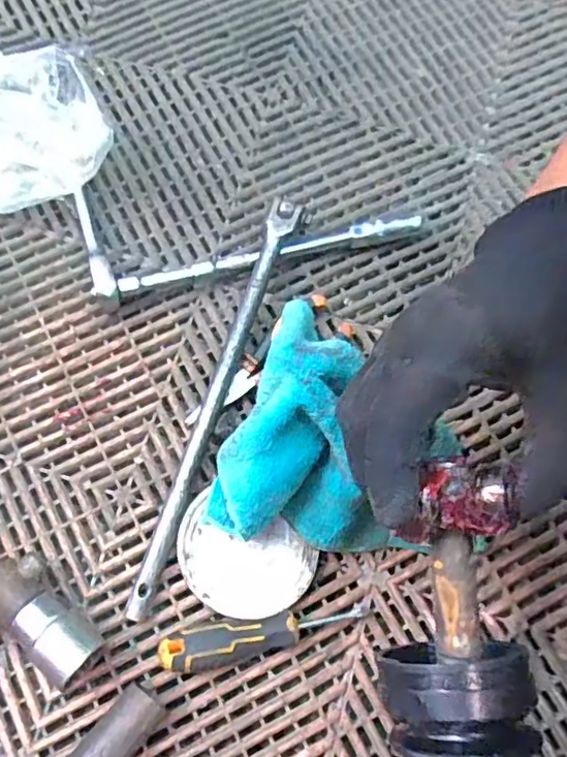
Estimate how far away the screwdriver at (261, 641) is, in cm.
44.4
